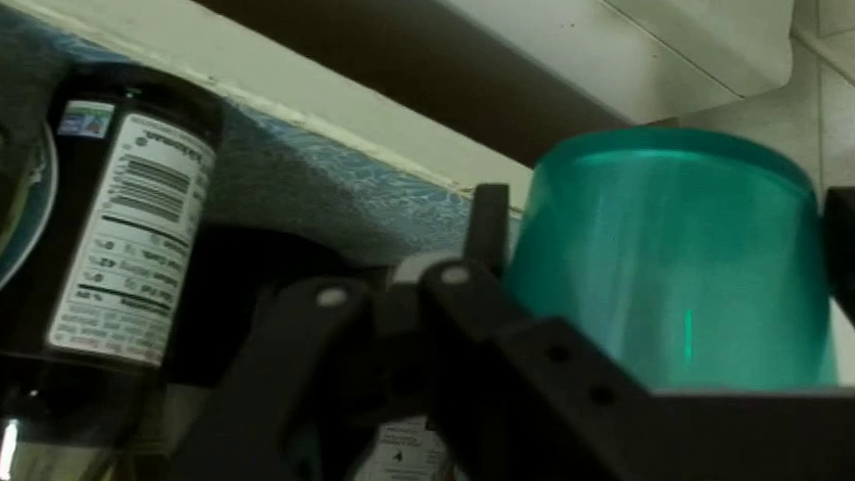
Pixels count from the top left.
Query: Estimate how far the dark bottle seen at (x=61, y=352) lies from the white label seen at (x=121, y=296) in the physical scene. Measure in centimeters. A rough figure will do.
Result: 2
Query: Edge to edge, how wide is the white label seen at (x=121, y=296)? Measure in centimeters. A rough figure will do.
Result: 3
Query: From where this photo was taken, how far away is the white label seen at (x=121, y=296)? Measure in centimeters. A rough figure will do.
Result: 19
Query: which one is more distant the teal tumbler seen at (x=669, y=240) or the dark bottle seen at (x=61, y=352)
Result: dark bottle
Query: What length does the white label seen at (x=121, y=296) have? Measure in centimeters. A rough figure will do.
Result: 6
